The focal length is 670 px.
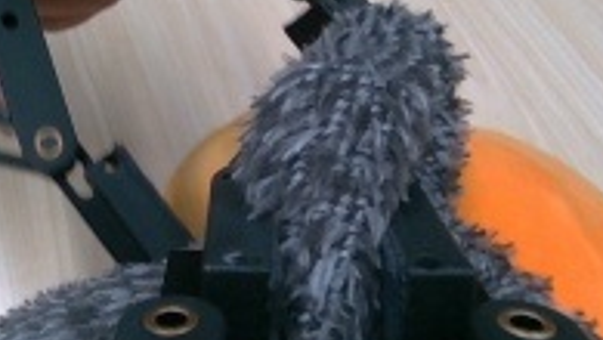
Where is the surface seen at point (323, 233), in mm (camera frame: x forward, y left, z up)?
(84, -2, -8)

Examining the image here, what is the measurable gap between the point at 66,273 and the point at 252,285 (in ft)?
0.574

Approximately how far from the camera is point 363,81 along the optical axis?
0.095 meters

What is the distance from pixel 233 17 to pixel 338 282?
257 mm

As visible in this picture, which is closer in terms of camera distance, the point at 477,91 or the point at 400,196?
the point at 400,196

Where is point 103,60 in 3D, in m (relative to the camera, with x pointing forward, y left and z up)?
(0.290, 0.088, 0.049)

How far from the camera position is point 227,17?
320 millimetres

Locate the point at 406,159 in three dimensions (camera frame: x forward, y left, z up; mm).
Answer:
(93, -14, 2)

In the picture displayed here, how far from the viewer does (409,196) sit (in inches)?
3.66

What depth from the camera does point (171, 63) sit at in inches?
11.66

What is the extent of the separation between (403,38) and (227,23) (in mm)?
217

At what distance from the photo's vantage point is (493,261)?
0.321 feet

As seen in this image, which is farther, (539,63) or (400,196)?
(539,63)

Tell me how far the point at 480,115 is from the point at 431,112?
0.217m

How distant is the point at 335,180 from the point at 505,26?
290 millimetres

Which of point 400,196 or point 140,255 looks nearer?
point 400,196

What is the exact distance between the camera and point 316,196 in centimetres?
8.6

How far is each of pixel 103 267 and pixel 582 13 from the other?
0.916ft

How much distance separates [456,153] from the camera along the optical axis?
0.112 meters

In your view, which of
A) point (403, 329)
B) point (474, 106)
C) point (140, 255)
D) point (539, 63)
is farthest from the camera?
point (539, 63)

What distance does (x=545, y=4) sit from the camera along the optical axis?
0.365 m

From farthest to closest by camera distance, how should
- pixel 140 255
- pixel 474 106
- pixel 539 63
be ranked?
pixel 539 63 → pixel 474 106 → pixel 140 255

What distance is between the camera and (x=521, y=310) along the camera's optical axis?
0.241ft
